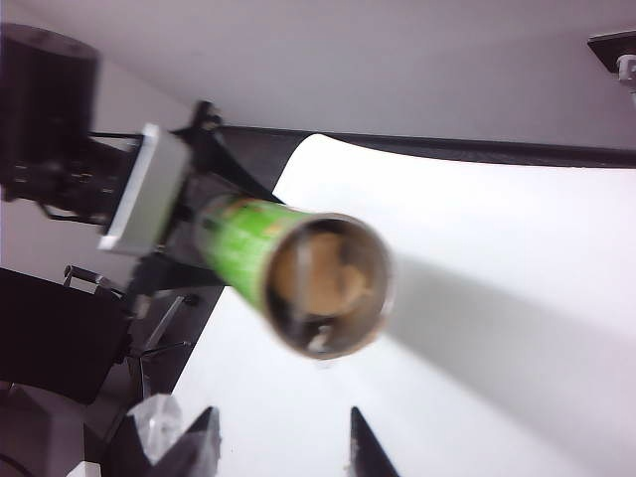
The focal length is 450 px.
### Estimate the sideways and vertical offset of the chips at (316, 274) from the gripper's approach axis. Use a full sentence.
The alignment correction needed for the chips at (316, 274) in gripper coordinates is 0.3 cm to the right and 4.8 cm down.

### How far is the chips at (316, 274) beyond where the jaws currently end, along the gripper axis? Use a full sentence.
To be level with the chips at (316, 274), the gripper must still advance 11.4 cm.

